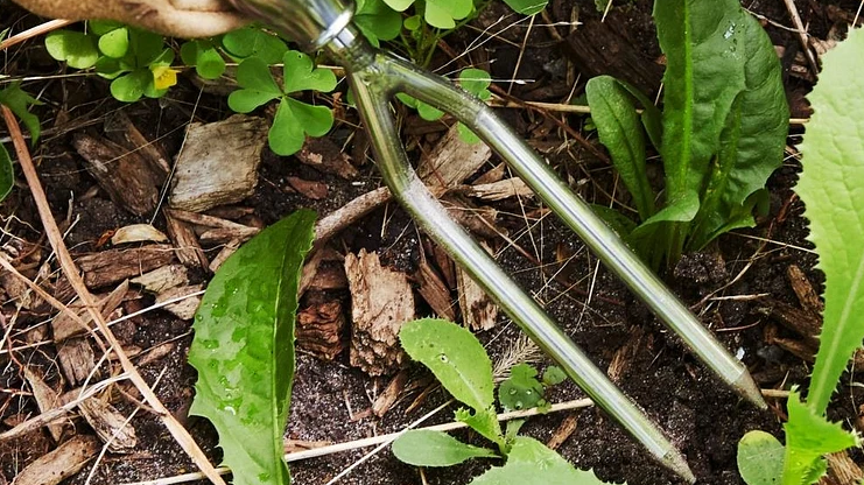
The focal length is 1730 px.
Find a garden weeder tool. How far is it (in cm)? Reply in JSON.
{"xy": [320, 19], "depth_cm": 38.9}
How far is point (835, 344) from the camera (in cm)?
44.7
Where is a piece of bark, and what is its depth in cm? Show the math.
Pixel: (377, 313)
Edge pixels: (373, 252), (380, 375)
Size in the image = √((380 - 373)² + (375 - 252)²) = 123 px
True size ≈ 3.4 cm
Depth = focal length × true size / size in the image = 1730 × 3.4 / 123 = 47.8 cm
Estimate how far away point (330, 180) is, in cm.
49.3
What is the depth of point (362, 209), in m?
0.488
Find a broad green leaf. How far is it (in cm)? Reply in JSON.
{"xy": [255, 372], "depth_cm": 46.1}
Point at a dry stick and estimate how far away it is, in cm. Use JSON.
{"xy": [104, 327], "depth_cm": 47.7}
